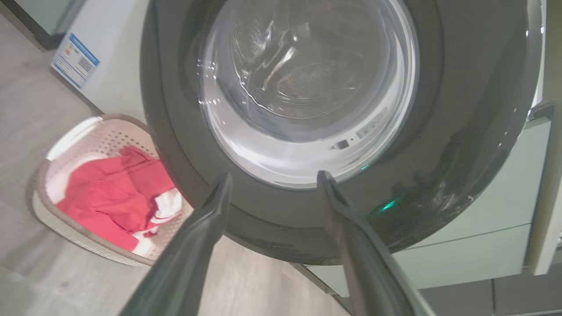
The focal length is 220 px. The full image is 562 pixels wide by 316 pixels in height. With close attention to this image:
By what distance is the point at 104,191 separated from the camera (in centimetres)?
41.8

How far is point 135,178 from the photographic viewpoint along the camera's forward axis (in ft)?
1.553

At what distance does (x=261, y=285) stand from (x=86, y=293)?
0.609 m

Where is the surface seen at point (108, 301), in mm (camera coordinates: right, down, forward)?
(-362, 284, 429)

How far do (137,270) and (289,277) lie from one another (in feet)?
2.470

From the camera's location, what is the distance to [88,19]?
0.367 metres

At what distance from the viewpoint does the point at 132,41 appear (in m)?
0.387

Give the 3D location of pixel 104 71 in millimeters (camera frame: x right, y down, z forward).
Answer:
(-366, -198, 430)

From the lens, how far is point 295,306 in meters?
1.015

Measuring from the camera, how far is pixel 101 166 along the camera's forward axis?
1.441ft

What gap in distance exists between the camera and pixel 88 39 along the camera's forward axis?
1.280 ft

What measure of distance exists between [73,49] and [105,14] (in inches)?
4.71

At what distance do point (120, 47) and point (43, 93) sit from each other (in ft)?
0.732

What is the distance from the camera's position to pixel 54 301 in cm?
35.7

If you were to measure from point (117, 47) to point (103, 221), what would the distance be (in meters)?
0.334

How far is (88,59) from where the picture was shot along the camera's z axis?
0.416 meters

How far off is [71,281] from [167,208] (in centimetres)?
21.7

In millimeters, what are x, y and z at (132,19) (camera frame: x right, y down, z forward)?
(-260, -258, 362)

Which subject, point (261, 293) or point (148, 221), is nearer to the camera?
point (148, 221)

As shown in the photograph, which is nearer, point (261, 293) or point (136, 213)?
point (136, 213)
